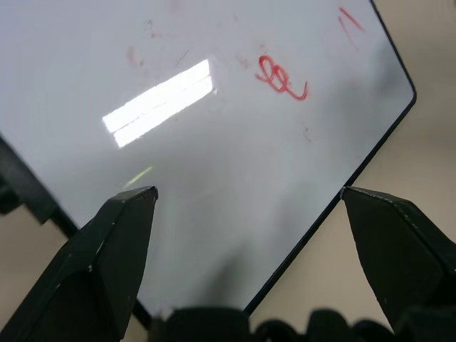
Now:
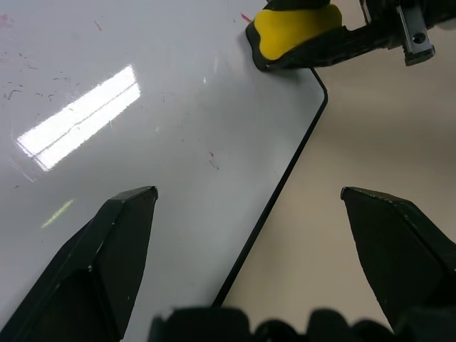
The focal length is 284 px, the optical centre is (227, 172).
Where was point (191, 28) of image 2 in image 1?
[298, 21]
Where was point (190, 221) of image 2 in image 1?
[279, 183]
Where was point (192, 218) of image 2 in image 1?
[280, 181]
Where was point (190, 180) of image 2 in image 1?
[283, 150]
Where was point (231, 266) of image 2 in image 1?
[306, 230]
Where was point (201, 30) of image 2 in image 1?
[306, 24]
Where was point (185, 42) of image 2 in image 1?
[292, 33]
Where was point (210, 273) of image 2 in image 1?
[289, 230]
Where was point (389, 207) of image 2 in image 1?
on the gripper
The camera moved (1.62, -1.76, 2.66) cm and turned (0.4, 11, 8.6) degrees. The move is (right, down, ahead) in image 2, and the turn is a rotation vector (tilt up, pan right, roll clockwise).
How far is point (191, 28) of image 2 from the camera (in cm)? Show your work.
In image 1: (298, 21)
Lens distortion: small
With the camera's turn undone = (298, 21) rotated by (-0.4, -11, -8.6) degrees = (220, 22)
Shift in x = 220 - 191 = 29 px
Pixels from centre = 220 - 227 = -7 px
Depth = (focal length * move right - pixels from centre * move ahead) / shift = (284 * 1.62 - (-7) * 2.66) / 29 = (460.08 - (-18.62)) / 29 = 478.7 / 29 = 16.5 cm
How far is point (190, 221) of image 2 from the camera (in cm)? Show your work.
In image 1: (279, 183)
Lens distortion: small
With the camera's turn undone = (279, 183) rotated by (-0.4, -11, -8.6) degrees = (225, 181)
Shift in y = 181 - 221 = -40 px
Pixels from centre = 181 - 172 = 9 px
Depth = (focal length * move down - pixels from centre * move ahead) / shift = (284 * (-1.76) - 9 * 2.66) / (-40) = (-499.84 - 23.94) / (-40) = -523.78 / (-40) = 13.1 cm
